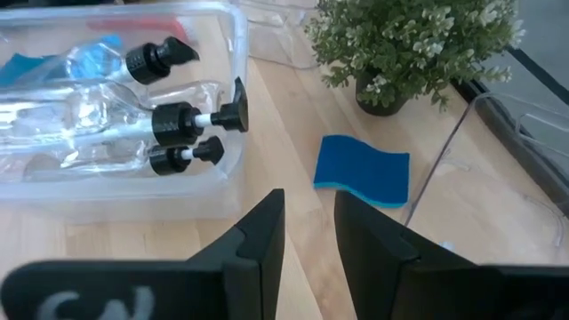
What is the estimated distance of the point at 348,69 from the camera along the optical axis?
27.3 centimetres

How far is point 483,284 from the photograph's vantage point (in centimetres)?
3.9

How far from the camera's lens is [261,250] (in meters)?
0.064

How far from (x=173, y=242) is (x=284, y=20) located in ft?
1.255

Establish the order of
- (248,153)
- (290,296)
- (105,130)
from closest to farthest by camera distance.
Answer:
(105,130) → (290,296) → (248,153)

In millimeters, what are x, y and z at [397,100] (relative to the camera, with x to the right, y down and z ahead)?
(138, -71, 345)

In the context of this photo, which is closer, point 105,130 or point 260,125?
point 105,130

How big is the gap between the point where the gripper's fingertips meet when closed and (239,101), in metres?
0.112

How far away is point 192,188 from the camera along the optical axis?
18.9 centimetres

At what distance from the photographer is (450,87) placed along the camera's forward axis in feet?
1.306

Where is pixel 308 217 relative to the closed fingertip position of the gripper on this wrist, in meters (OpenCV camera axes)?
(0.017, 0.048, 0.214)

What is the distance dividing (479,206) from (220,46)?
41.8 cm

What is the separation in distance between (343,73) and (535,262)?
27.6 cm

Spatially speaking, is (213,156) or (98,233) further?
(98,233)

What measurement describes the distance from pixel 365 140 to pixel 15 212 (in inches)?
17.03

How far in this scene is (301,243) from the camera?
1.020 ft

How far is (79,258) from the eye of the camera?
32.4 centimetres

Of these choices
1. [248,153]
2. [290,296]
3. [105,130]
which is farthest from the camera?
[248,153]

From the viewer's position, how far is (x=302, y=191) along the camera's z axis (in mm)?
338

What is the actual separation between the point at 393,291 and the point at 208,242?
27.9 centimetres

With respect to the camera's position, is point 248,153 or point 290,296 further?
point 248,153

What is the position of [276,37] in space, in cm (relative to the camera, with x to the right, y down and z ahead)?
(-1.1, -19.4, 45.9)

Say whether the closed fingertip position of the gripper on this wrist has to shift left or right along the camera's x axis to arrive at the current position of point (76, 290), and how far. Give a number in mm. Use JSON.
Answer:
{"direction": "left", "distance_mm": 36}

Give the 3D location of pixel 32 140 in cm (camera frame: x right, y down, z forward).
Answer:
(-18.5, -1.4, 20.9)

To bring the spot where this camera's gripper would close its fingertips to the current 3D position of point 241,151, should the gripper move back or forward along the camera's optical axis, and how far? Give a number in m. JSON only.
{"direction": "forward", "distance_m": 0.088}

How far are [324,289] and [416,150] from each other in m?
0.201

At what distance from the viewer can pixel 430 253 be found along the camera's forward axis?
6.2cm
